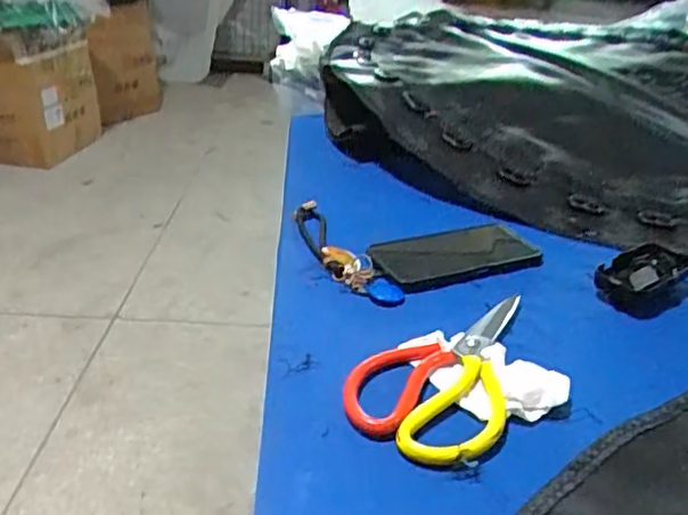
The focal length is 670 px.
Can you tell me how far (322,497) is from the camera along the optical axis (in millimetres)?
393

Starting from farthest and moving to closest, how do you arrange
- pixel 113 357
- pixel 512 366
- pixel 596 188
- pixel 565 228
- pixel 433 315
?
pixel 113 357, pixel 596 188, pixel 565 228, pixel 433 315, pixel 512 366

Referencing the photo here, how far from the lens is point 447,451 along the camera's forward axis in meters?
0.421

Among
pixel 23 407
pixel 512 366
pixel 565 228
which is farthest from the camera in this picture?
pixel 23 407

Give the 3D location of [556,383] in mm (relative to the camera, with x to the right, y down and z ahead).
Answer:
(152, 90, 477)

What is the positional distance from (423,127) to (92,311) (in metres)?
1.344

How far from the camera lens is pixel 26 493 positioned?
124.1 centimetres

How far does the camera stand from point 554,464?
1.406 ft

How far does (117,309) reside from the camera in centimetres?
189.2

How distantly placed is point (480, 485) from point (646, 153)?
712mm

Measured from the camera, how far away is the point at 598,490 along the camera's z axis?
0.405 meters

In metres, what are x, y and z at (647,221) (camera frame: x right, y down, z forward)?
(0.351, -0.042, 0.770)

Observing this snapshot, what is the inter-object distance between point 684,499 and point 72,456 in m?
1.235

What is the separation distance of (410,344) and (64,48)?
2.367 m

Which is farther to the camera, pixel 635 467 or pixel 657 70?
pixel 657 70

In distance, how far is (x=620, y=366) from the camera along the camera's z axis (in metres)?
0.541

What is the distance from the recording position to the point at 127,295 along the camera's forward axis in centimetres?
197.1

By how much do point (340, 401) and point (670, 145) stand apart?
0.763 m

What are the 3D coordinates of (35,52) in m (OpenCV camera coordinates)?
(-1.138, -0.755, 2.457)

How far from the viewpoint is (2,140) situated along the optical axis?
256.6 cm

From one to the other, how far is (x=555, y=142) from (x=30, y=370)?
1295 mm

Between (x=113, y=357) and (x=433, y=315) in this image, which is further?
(x=113, y=357)

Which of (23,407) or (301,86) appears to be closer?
(301,86)
